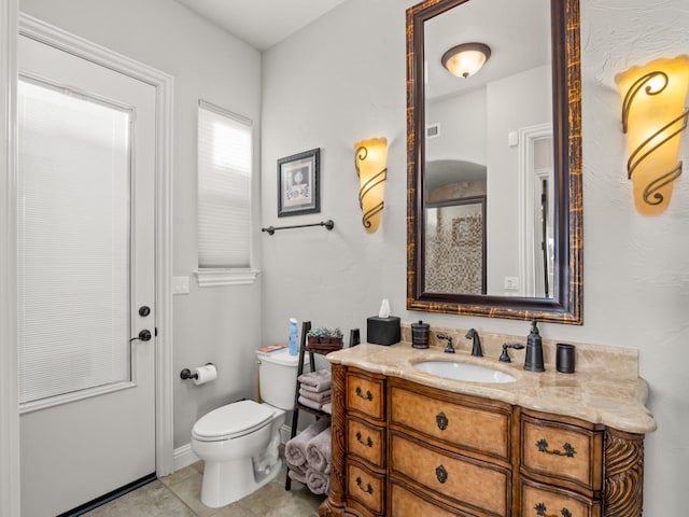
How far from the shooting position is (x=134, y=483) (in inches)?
81.0

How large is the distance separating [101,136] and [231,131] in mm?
856

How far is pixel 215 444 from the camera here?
1.85 m

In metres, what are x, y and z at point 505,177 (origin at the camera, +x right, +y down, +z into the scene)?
(0.73, -0.37, 1.63)

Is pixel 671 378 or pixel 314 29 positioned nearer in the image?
pixel 671 378

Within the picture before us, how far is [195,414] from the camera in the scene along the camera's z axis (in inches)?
92.9

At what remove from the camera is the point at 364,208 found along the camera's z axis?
209 centimetres

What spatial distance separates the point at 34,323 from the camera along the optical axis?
1.72 m

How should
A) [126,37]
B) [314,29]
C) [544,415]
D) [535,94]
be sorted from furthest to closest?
[314,29] → [126,37] → [535,94] → [544,415]

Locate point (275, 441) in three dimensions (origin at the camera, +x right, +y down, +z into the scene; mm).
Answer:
(-435, 1142, 2236)

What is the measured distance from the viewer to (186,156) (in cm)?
234

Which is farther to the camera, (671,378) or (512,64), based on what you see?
(512,64)

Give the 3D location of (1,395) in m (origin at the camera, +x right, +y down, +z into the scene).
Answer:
(-0.95, 0.38, 0.99)

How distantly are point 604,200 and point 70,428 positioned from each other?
268 cm

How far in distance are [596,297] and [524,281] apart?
10.4 inches

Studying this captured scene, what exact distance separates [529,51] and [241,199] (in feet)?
6.50

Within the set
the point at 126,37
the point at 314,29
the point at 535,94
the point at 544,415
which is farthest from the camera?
the point at 314,29

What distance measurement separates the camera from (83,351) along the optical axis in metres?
1.89

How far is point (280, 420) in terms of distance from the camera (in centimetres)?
229

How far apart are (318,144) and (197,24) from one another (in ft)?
3.70

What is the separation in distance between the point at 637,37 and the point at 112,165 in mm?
2508

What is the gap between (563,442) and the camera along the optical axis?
3.46 feet

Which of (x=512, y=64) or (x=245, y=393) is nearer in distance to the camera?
(x=512, y=64)
